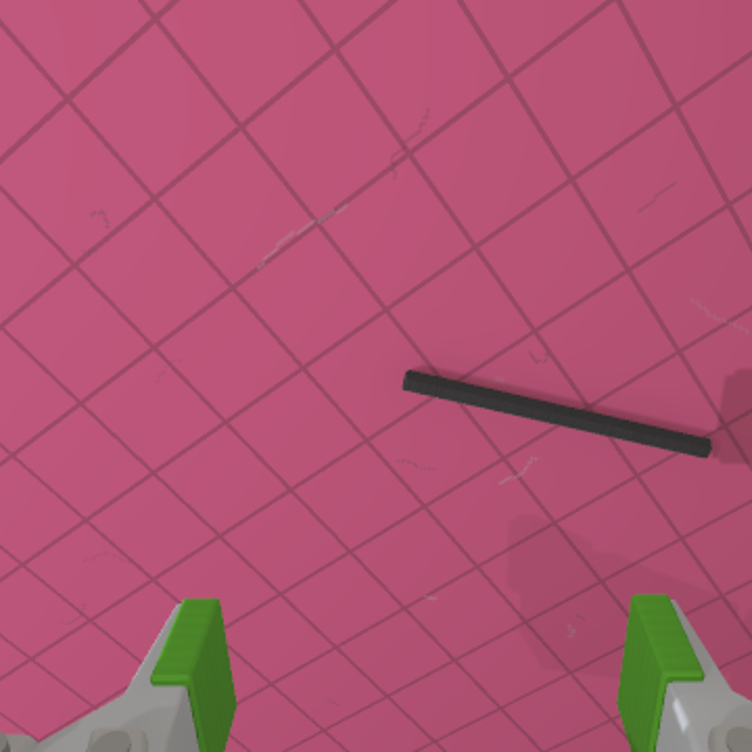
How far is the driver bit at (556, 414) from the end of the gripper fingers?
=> ~0.077m
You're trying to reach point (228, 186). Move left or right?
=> Left
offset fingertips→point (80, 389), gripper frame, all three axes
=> 0.085m to the left, then 0.013m up, then 0.072m forward
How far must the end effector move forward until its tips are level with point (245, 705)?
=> ~0.074m
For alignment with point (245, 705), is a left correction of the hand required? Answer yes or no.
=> Yes
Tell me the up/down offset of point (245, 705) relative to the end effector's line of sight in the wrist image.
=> 0.097m down
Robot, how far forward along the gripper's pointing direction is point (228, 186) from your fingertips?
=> ~0.072m
